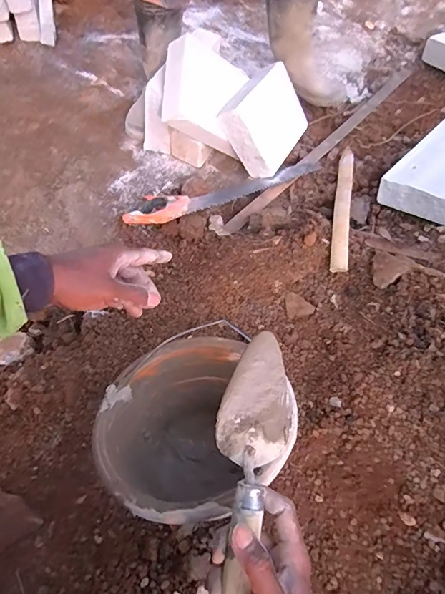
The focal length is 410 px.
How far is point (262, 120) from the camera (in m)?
1.118
